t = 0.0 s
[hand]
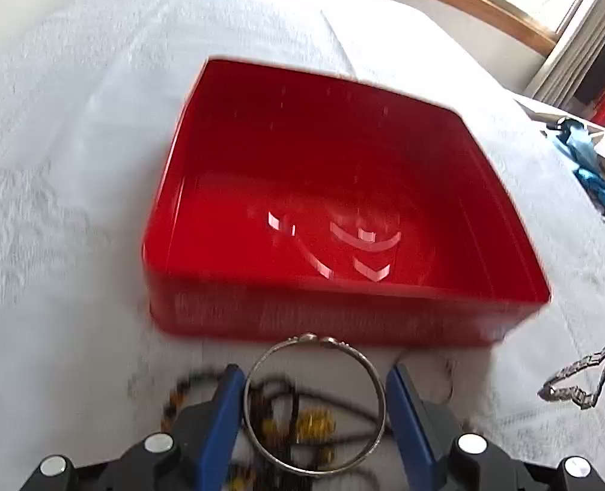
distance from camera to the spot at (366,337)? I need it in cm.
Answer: 21.8 cm
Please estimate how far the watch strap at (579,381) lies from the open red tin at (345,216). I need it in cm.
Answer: 26.5 cm
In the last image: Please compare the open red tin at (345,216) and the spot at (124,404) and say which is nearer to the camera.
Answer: the spot at (124,404)
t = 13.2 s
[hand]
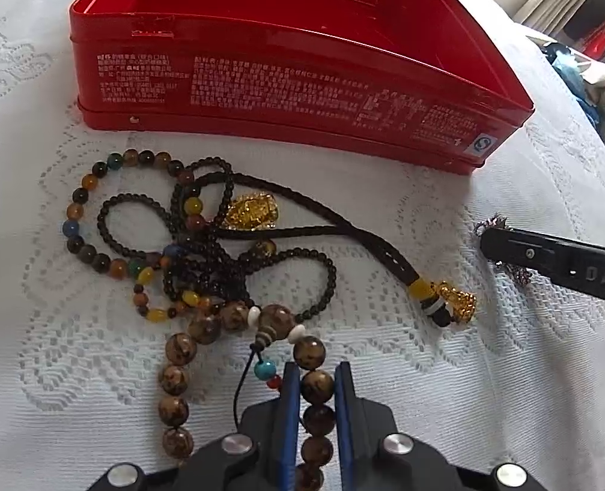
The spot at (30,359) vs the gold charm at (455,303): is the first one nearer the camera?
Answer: yep
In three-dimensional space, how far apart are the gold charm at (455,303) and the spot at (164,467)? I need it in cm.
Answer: 15.2 cm
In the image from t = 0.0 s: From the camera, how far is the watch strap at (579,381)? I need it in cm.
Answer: 25.1 cm
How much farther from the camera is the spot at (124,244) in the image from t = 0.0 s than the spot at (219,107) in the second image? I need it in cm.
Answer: 6.7 cm
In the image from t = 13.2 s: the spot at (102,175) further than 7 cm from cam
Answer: yep
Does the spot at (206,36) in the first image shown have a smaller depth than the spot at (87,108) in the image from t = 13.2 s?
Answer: nope
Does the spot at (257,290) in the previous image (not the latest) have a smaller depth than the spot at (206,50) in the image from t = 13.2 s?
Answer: nope
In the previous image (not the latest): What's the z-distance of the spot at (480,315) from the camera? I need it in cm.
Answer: 20.7 cm
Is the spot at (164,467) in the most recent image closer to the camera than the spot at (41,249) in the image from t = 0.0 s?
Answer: yep
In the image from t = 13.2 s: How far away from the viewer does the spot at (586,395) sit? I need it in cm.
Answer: 17.8 cm
